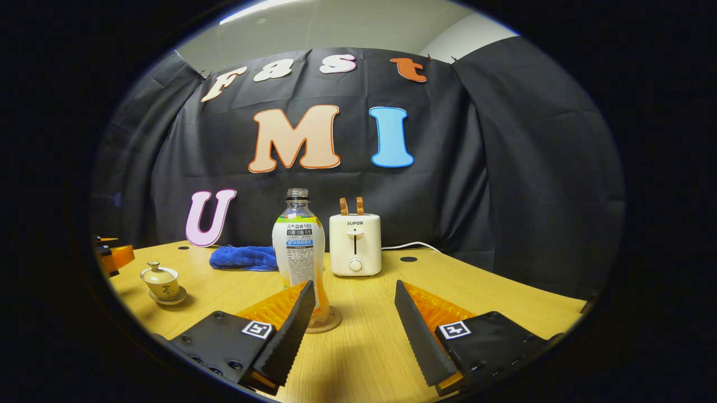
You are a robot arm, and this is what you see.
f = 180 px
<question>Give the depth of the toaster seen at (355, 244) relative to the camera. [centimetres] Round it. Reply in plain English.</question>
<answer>From the viewpoint of this photo, the toaster seen at (355, 244) is 41 cm away.</answer>
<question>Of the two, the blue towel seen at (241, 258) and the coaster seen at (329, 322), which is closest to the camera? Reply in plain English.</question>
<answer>Of the blue towel seen at (241, 258) and the coaster seen at (329, 322), the lower depth value goes to the coaster.</answer>
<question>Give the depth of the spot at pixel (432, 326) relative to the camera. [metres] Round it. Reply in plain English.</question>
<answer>The spot at pixel (432, 326) has a depth from the camera of 0.07 m.</answer>
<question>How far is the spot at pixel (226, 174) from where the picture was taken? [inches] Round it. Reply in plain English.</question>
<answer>The spot at pixel (226, 174) appears at a camera distance of 25 in.</answer>
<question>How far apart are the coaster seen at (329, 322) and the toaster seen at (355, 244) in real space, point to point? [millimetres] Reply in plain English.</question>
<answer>The 3D distance between the coaster seen at (329, 322) and the toaster seen at (355, 244) comes to 221 mm.</answer>
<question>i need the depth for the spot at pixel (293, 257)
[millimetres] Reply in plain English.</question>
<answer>In this image, the depth of the spot at pixel (293, 257) is roughly 179 mm.</answer>
